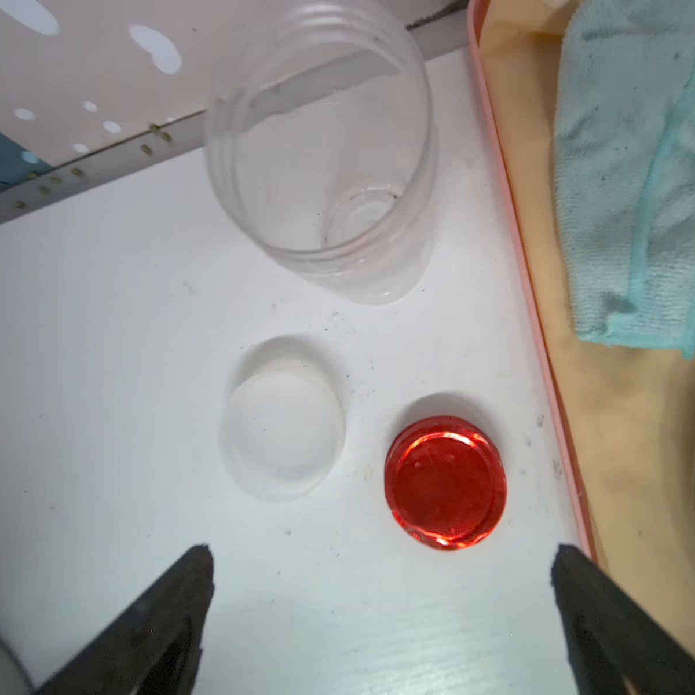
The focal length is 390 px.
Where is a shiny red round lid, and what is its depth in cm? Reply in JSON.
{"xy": [445, 474], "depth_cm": 20.0}
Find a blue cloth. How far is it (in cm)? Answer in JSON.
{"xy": [684, 78], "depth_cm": 16.1}
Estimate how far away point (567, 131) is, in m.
0.193
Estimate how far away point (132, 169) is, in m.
0.257
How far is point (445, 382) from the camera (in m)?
0.214
